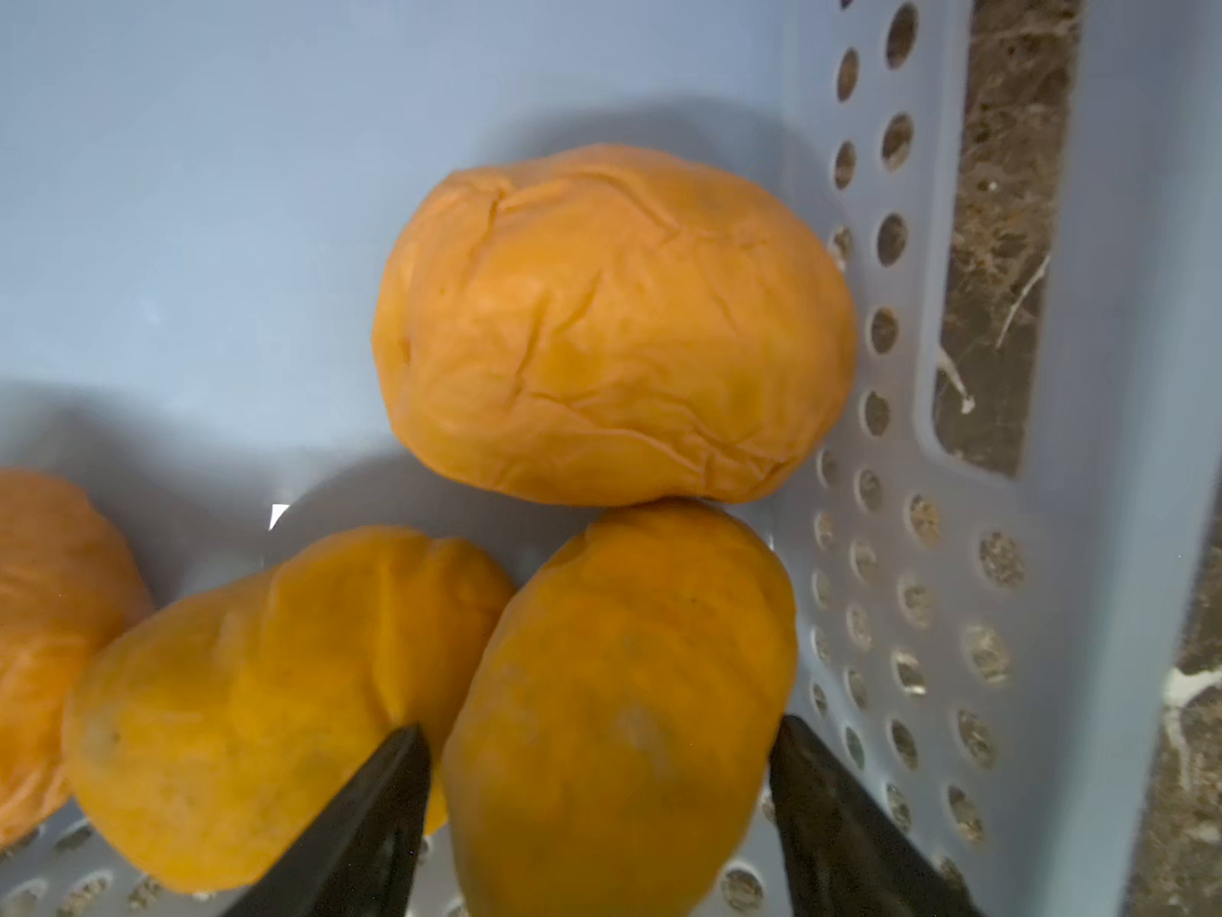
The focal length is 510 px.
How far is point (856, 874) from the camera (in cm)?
6.4
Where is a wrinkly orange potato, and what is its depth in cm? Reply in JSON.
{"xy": [612, 338], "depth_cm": 8.1}
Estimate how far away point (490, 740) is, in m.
0.075
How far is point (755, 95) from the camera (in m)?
0.117
